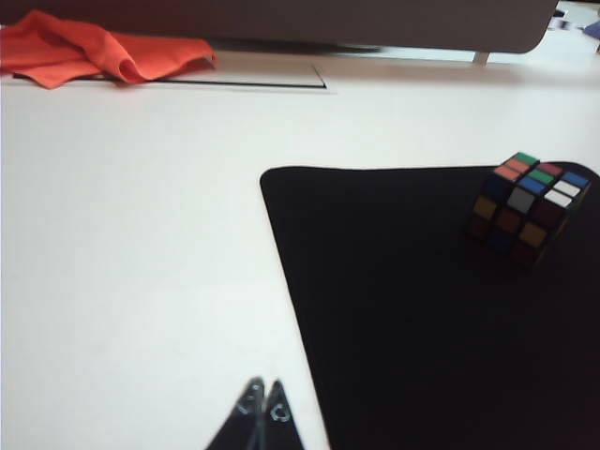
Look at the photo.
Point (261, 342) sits 25 centimeters from the camera.
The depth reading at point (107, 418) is 20 centimeters.
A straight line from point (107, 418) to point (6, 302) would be 10 centimeters long.
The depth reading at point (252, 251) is 31 centimeters.
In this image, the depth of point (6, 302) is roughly 25 centimeters.
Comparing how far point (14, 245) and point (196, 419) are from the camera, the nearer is point (196, 419).
